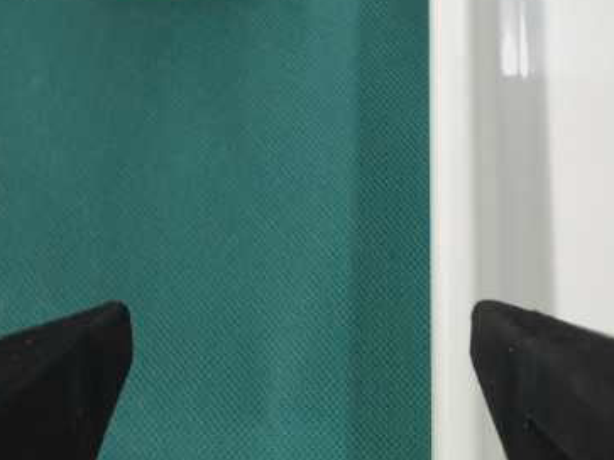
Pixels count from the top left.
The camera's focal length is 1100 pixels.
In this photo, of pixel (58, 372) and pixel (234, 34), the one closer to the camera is pixel (58, 372).
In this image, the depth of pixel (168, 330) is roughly 0.276 m.
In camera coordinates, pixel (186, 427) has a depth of 0.268 m.
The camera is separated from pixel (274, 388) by 0.273 m.
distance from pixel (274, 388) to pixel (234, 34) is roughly 0.099 m
